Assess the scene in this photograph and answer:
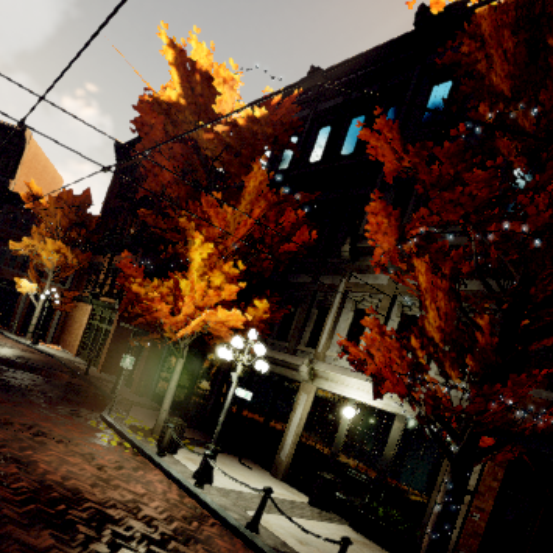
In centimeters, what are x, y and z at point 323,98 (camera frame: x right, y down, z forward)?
(159, -648, 2066)

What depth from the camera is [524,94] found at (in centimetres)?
743

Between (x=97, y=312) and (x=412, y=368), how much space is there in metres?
26.7

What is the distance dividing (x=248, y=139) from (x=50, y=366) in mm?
15667

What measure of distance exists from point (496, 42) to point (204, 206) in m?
7.19

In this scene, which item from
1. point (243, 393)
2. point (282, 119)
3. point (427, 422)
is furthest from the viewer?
point (282, 119)

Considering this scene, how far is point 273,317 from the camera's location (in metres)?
15.1

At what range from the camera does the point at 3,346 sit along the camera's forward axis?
23605 mm

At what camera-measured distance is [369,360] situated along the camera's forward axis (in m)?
7.55

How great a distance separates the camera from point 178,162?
14182 millimetres

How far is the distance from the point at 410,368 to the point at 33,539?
5341mm

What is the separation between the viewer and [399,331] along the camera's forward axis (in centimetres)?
1351

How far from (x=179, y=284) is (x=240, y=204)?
2.71 m

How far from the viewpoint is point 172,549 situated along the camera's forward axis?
672 centimetres

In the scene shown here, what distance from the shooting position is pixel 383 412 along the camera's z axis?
12.8m

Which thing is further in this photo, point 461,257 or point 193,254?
point 193,254

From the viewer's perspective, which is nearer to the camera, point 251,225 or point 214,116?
point 214,116

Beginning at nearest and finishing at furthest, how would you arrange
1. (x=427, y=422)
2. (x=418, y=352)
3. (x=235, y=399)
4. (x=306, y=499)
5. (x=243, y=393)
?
(x=427, y=422) < (x=418, y=352) < (x=243, y=393) < (x=306, y=499) < (x=235, y=399)

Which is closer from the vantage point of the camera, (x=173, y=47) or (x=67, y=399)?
(x=173, y=47)

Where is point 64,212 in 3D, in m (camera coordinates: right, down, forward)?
(-13.50, -3.99, 31.25)

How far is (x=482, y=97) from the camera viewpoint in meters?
8.35

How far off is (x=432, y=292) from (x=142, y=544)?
5.47m

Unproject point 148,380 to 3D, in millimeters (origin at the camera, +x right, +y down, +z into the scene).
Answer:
(-5868, 4797, 21901)
